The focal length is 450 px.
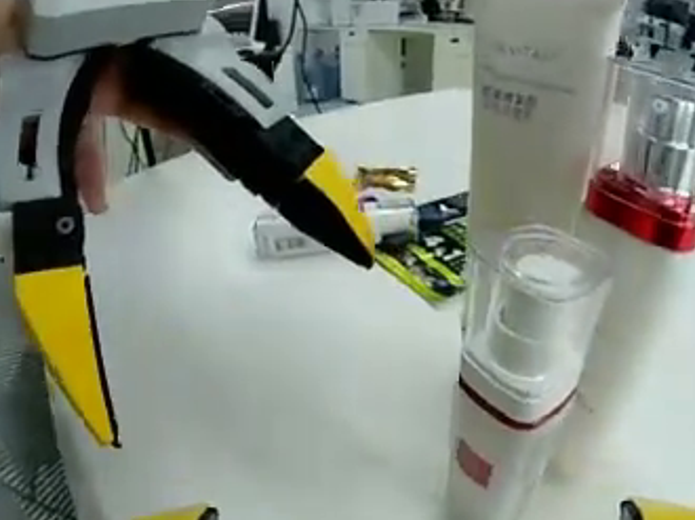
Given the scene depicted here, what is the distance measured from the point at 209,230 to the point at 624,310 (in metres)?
0.358

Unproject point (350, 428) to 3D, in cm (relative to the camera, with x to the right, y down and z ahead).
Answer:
(0.0, 8.0, 20.2)

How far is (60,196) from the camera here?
0.114 meters

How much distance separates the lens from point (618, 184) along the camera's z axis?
0.364ft

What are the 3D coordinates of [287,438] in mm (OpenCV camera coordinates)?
(-31, 84, 200)

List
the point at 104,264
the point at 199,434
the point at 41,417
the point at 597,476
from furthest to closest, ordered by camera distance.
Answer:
the point at 104,264 → the point at 41,417 → the point at 199,434 → the point at 597,476

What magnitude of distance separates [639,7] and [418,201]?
5.959 m

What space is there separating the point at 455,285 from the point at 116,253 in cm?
31.2

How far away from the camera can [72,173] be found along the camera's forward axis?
0.389 ft

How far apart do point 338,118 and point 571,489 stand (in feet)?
2.119

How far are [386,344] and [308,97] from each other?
4.205m

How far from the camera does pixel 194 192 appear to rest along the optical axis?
489mm

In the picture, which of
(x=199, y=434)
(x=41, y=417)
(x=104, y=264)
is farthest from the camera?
(x=104, y=264)

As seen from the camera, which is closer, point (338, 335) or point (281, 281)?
point (338, 335)

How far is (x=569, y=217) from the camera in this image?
5.65 inches

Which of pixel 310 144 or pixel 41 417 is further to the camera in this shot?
pixel 41 417

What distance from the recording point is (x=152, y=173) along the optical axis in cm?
57.7

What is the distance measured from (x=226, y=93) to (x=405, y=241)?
0.669ft

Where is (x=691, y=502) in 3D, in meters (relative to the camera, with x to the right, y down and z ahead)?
(0.154, 0.108, 0.134)

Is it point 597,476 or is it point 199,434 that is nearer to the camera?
point 597,476

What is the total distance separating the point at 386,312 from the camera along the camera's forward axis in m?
0.275

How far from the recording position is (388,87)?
3.817 meters

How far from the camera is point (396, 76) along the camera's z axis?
3.810 meters
